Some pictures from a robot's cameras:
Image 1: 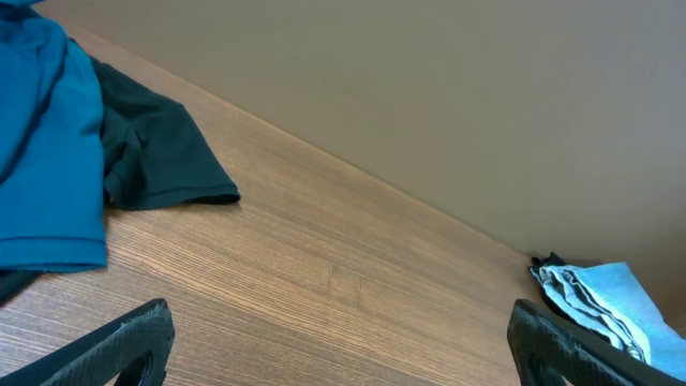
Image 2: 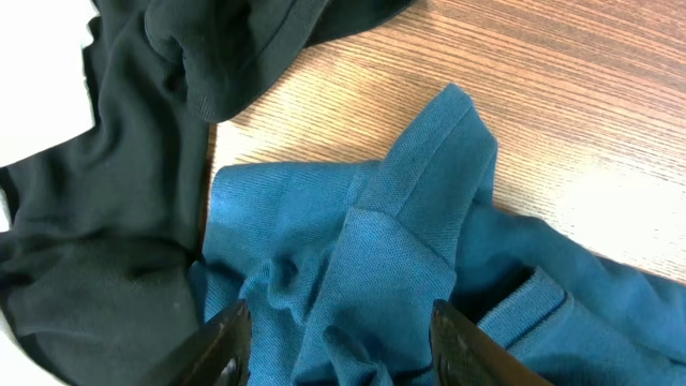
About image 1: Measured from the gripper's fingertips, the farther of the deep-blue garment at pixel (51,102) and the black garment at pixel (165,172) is the deep-blue garment.
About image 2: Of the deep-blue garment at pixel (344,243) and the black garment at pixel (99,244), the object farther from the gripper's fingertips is the black garment.
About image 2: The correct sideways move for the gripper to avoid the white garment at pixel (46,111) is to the right.
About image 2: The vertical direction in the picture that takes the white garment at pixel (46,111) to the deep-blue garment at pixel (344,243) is down.
